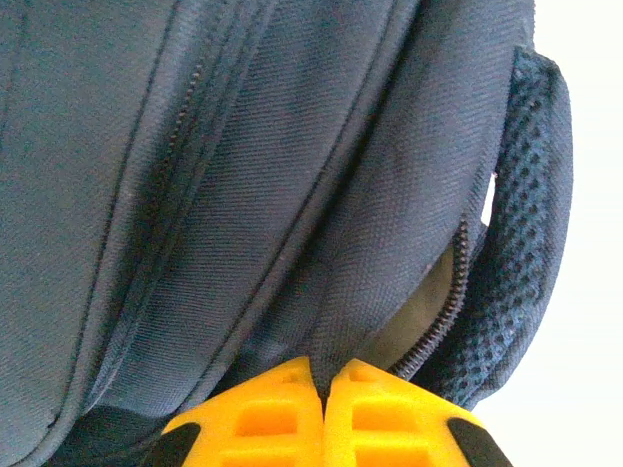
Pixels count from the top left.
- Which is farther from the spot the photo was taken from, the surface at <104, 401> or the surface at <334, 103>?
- The farther one is the surface at <104, 401>.
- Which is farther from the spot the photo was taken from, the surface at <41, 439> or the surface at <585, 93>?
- The farther one is the surface at <585, 93>.
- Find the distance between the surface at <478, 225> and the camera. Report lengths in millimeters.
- About 88 millimeters.
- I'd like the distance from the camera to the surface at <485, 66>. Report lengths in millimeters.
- Estimated at 73 millimeters.
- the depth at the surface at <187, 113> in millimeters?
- About 74 millimeters from the camera.
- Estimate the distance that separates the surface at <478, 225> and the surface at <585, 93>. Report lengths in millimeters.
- About 80 millimeters apart.
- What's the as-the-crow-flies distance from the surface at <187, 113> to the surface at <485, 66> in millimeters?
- I get 58 millimeters.
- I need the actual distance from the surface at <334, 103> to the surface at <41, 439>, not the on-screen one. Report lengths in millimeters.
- Around 103 millimeters.
